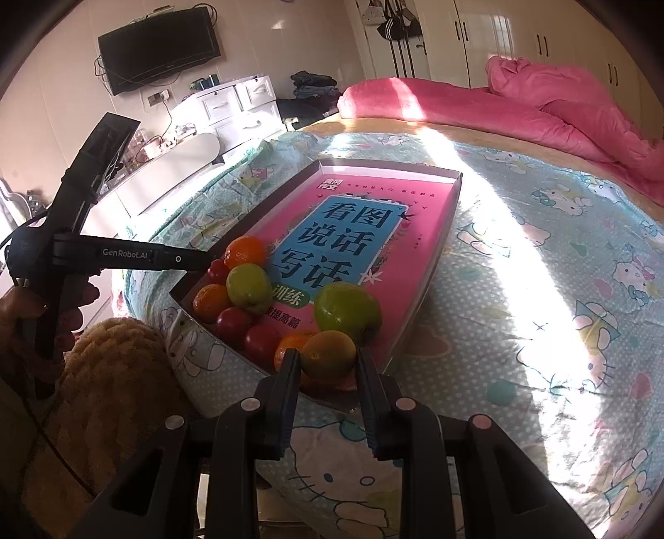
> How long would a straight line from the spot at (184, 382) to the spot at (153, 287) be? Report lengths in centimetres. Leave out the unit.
15.2
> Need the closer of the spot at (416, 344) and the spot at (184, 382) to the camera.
spot at (416, 344)
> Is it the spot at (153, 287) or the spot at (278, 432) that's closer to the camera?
spot at (278, 432)
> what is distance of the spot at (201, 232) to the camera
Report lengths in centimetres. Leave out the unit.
34.4
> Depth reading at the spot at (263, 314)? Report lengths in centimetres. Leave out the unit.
21.7
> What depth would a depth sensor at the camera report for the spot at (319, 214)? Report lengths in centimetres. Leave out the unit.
31.1
